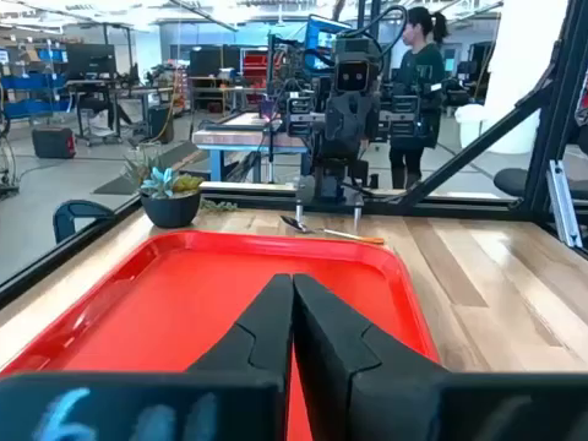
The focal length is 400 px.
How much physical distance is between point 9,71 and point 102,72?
1037mm

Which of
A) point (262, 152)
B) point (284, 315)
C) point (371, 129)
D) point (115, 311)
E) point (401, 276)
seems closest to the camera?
point (284, 315)

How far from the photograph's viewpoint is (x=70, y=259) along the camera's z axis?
1.764 feet

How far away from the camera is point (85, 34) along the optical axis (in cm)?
481.4

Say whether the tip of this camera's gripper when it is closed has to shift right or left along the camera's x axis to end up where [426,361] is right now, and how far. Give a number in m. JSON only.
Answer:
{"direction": "right", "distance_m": 0.020}

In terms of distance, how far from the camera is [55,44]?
4.605 meters

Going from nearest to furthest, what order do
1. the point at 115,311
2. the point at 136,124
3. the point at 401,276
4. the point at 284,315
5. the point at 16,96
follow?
1. the point at 284,315
2. the point at 115,311
3. the point at 401,276
4. the point at 16,96
5. the point at 136,124

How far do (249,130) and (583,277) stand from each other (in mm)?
1489

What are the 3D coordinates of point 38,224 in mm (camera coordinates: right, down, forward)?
(-2048, 34, 2992)

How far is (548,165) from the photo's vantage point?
0.713 meters

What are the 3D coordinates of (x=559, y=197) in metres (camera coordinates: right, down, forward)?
(0.438, -0.037, 0.695)

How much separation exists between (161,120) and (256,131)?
395.7 cm

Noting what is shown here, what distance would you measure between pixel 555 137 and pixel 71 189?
419.4 centimetres

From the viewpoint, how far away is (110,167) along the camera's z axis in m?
4.783

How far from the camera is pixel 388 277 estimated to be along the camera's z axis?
1.690ft

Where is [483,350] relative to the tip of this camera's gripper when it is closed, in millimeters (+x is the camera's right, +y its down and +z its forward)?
(179, 104, 282)

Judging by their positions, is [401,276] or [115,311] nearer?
[115,311]

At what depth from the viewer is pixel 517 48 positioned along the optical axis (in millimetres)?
3971

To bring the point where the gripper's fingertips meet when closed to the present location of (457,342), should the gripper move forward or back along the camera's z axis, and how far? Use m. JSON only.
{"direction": "forward", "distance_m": 0.293}

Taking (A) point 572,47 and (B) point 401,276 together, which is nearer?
(B) point 401,276

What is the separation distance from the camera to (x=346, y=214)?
2.470 ft

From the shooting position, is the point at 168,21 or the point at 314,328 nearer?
the point at 314,328

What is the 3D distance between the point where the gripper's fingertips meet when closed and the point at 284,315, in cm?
3.1

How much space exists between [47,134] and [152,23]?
1.931 meters

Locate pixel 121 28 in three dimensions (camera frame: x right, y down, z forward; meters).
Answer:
(-2.187, -2.436, 4.849)

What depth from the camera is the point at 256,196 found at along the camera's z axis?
2.611ft

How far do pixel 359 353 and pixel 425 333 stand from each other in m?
0.336
